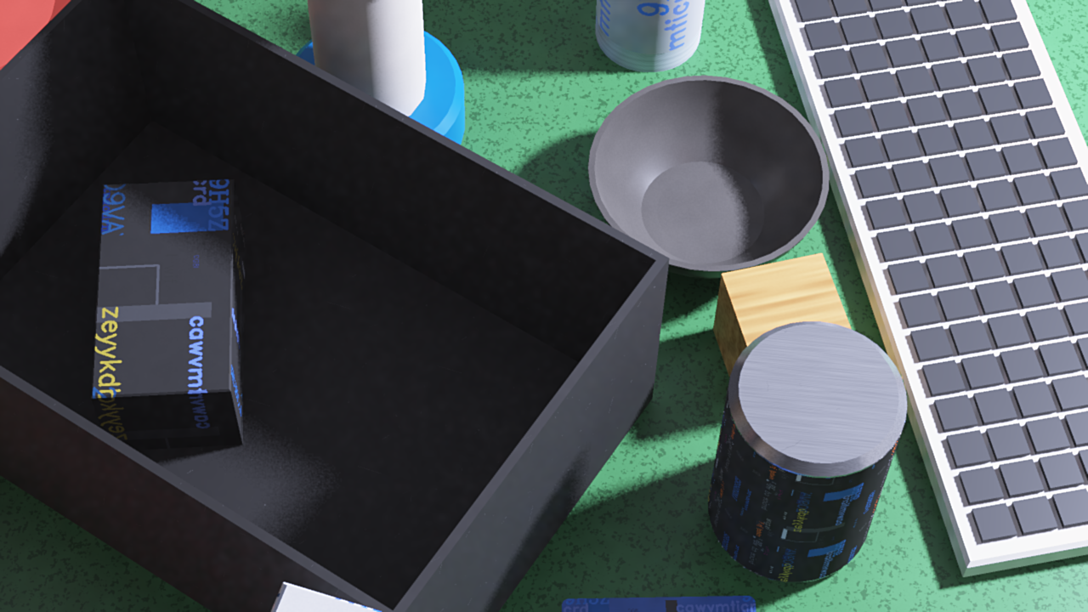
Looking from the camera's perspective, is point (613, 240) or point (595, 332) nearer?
point (613, 240)

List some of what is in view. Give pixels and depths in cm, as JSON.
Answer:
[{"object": "keyboard", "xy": [965, 250], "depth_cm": 102.0}, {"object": "box", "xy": [170, 314], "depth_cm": 94.6}]

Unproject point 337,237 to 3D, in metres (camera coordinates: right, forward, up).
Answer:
(-0.101, 1.031, 0.034)

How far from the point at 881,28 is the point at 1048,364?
8.28 inches

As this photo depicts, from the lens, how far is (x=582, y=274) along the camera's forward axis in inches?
36.67

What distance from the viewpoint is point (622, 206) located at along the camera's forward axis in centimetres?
103.1

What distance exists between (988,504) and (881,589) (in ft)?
0.21

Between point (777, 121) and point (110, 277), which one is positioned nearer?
point (110, 277)

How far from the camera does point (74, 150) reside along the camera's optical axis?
39.97 inches

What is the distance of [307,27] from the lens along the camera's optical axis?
43.49 inches

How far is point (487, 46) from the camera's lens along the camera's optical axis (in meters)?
1.10

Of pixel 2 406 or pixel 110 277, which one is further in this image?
pixel 110 277

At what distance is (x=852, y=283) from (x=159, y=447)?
34.1 cm

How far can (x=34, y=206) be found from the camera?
3.308 feet

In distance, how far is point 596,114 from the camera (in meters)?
1.08

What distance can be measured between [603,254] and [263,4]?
0.991ft

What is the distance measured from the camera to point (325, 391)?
0.98m

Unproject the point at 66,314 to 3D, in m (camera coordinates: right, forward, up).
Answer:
(-0.228, 1.005, -0.004)
